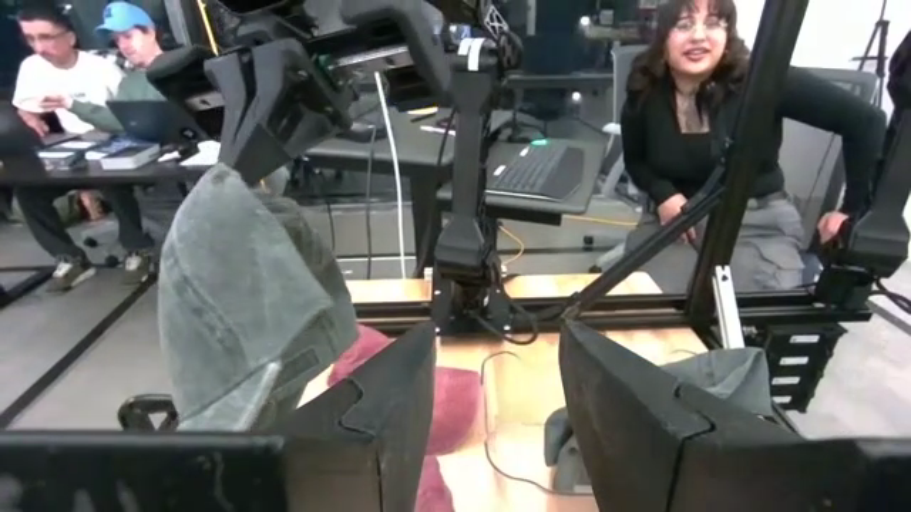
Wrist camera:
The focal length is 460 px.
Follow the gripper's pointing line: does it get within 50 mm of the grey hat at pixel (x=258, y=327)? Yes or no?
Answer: no
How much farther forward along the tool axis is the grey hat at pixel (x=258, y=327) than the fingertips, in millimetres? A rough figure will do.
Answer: It's 83 mm.
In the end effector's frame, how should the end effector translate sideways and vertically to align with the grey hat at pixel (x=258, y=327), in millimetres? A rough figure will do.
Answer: Shift 99 mm to the left and 42 mm down.
